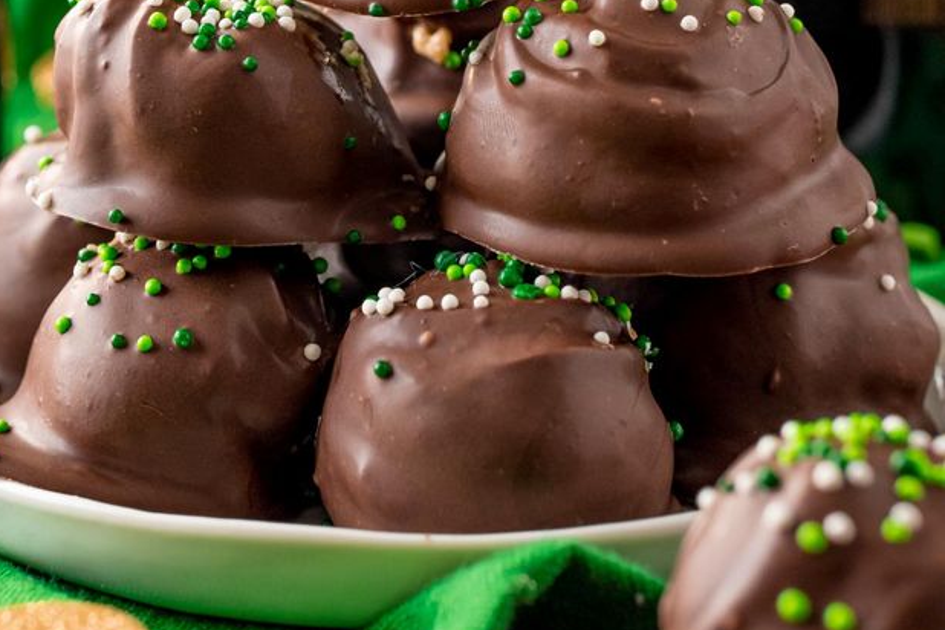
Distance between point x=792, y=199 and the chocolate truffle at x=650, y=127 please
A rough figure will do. Around 2 centimetres.
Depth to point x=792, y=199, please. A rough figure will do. Around 38 centimetres.
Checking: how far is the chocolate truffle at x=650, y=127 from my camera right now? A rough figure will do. Around 37 centimetres.
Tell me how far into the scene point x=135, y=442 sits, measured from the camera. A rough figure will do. Around 38 centimetres.
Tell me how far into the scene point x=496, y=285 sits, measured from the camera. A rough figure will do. Around 38 centimetres.
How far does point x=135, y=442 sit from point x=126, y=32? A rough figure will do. Around 5 centimetres.
